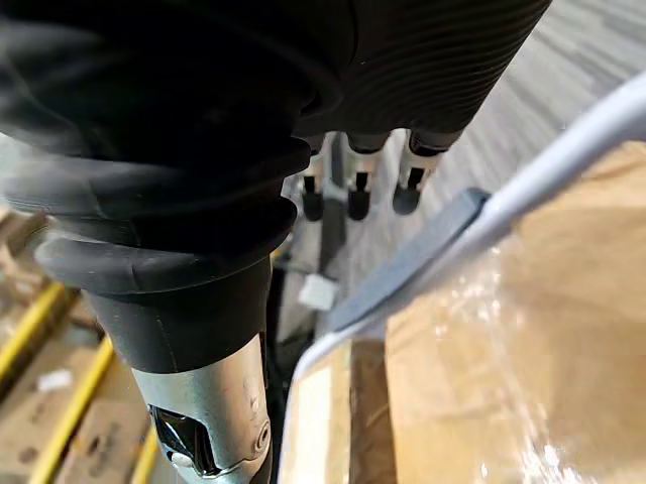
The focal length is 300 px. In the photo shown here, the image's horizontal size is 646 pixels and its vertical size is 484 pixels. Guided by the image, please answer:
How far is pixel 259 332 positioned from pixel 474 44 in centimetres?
8.2

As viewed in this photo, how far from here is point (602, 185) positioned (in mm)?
139

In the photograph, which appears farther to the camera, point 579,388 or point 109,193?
point 579,388

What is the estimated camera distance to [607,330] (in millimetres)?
139

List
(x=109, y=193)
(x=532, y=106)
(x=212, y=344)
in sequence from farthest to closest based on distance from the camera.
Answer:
1. (x=532, y=106)
2. (x=212, y=344)
3. (x=109, y=193)

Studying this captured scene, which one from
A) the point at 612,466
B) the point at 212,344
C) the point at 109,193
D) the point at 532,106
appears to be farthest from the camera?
the point at 532,106

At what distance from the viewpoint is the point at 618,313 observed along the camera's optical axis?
136mm

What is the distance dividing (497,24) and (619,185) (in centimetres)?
12.7

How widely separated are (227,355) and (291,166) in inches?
1.77

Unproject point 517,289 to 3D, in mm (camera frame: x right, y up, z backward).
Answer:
(117, -21, -178)

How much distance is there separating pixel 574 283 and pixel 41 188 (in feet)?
0.674

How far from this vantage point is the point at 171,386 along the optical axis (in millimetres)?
68

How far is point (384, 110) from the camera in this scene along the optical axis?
0.271ft

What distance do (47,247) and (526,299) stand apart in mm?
208

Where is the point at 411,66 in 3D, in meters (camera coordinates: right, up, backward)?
(0.022, 0.043, -0.069)

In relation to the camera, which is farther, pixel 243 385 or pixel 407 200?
pixel 407 200

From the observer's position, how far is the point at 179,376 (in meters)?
0.067

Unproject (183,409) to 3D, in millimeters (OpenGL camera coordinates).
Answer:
(-31, -37, -72)

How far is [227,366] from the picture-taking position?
72 millimetres

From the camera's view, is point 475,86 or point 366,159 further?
point 366,159

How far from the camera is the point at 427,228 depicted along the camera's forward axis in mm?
198

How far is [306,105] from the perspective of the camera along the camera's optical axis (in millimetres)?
66
